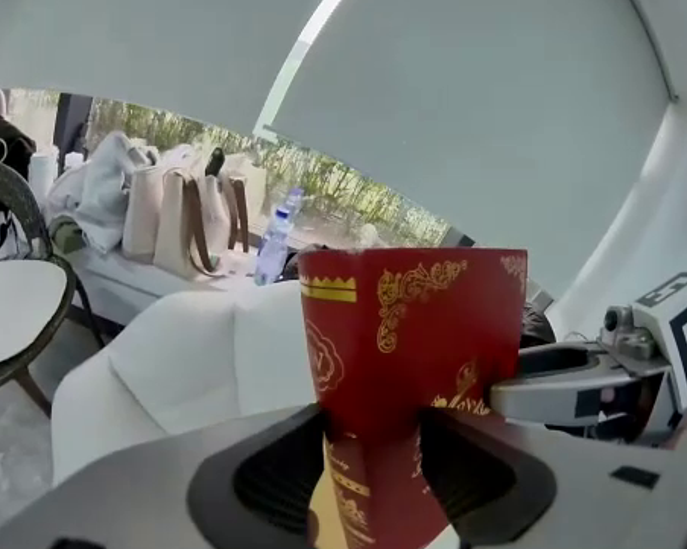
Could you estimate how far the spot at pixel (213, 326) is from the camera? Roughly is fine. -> 16 in
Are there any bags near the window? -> Yes, there are.
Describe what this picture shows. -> A gripper holds a red item with gold decorations in a room with white furniture, bags by a window and plants outside.
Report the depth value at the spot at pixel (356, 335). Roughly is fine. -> 3 in
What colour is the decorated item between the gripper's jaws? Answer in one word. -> Red
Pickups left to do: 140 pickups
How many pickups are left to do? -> 140 pickups
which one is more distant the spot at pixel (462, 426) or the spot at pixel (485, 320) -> the spot at pixel (485, 320)
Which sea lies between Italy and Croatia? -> The Adriatic Sea lies between Italy and Croatia.
